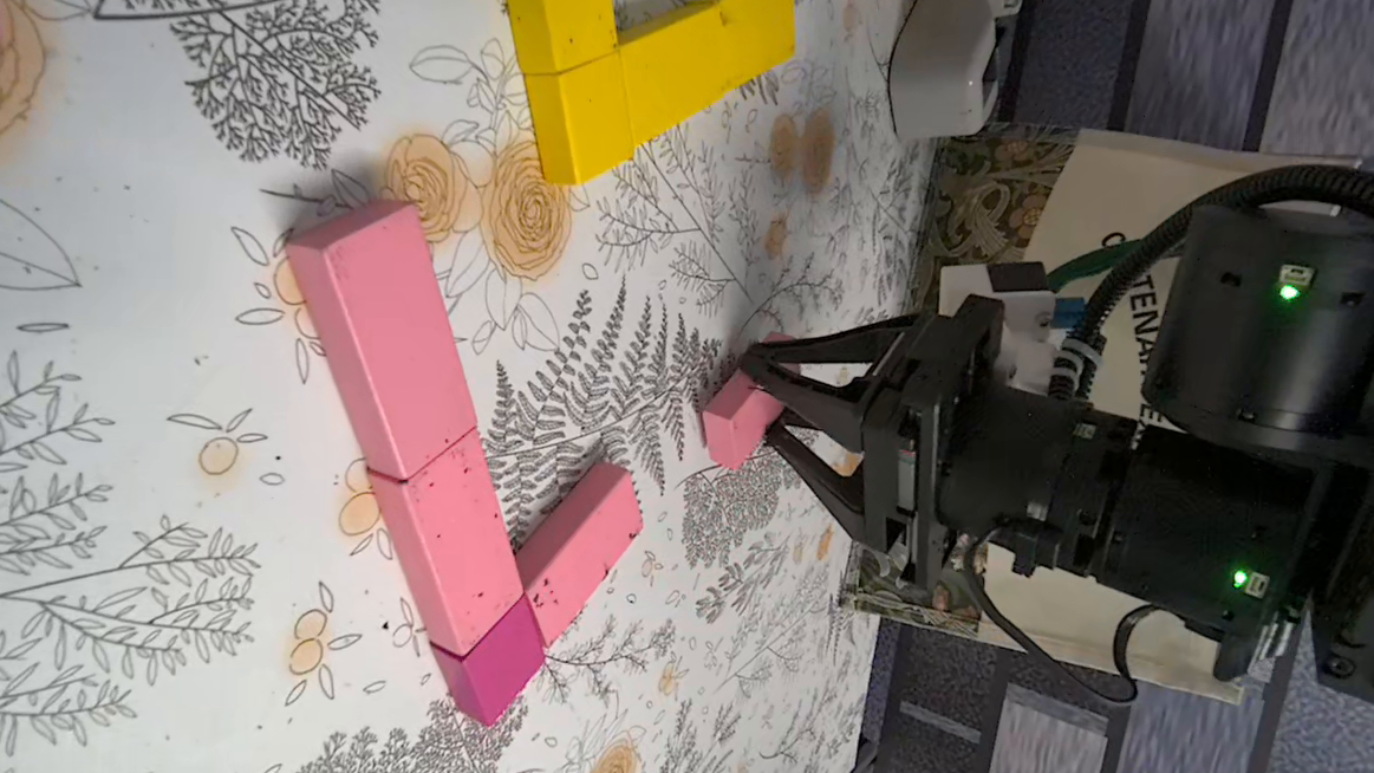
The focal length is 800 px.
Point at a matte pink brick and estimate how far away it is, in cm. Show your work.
Location: (483, 675)
Endpoints: (452, 690), (544, 643)
Span in pixels = sqrt((544 - 452)**2 + (690 - 643)**2) = 103 px
Real span ~ 3.3 cm
Distance from the camera = focal length * real span / span in pixels = 800 * 3.3 / 103 = 25.6 cm
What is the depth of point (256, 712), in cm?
19.9
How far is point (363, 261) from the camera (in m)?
0.18
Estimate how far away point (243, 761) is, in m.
0.20
